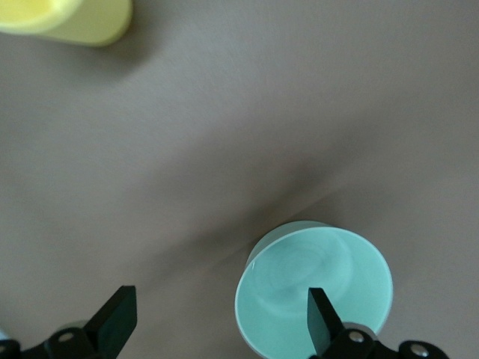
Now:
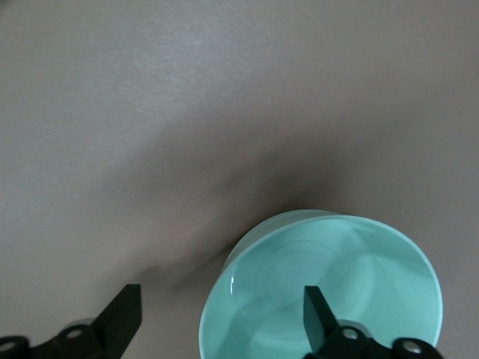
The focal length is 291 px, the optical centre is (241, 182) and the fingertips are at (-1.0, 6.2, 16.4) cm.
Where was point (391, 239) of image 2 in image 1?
[365, 247]
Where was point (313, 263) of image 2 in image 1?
[310, 258]
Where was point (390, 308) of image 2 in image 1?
[361, 295]
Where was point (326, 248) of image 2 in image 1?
[320, 248]
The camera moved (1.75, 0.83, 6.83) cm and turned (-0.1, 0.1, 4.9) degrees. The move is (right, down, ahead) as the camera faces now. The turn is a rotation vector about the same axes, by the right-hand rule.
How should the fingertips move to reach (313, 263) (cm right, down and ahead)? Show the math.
In image 1: (310, 258)
Lens distortion: small
Corrected for the turn = (310, 258) rotated by (0.1, -0.1, -4.9) degrees = (316, 251)
Parallax in y = 251 - 263 = -12 px
Pixels from centre = 251 - 182 = 69 px
Depth = (focal length · move down - pixels from centre · move ahead) / parallax = (291 · 0.83 - 69 · 6.83) / (-12) = (241.53 - 471.27) / (-12) = -229.74 / (-12) = 19.1 cm
Right of the camera = (x - centre x) · depth / focal length = (313 - 241) · 19.1 / 291 = 4.7 cm
Down from the camera = (y - centre y) · depth / focal length = (263 - 182) · 19.1 / 291 = 5.3 cm
From the fingertips = (right, down, depth) - fingertips = (4.7, 5.3, 19.1) - (-1.0, 6.2, 16.4) = (5.7, -0.9, 2.7) cm
Between the fingers? no
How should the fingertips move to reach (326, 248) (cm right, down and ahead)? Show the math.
In image 1: (320, 248)
Lens distortion: small
Corrected for the turn = (320, 248) rotated by (0.1, -0.1, -4.9) degrees = (325, 240)
Parallax in y = 240 - 248 = -8 px, too small to triangulate
Depth ≈ 18.6 cm
Right of the camera = (x - centre x) · depth / focal length = (326 - 241) · 18.6 / 291 = 5.4 cm
Down from the camera = (y - centre y) · depth / focal length = (248 - 182) · 18.6 / 291 = 4.2 cm
From the fingertips = (right, down, depth) - fingertips = (5.4, 4.2, 18.6) - (-1.0, 6.2, 16.4) = (6.4, -2.0, 2.2) cm
Between the fingers? no
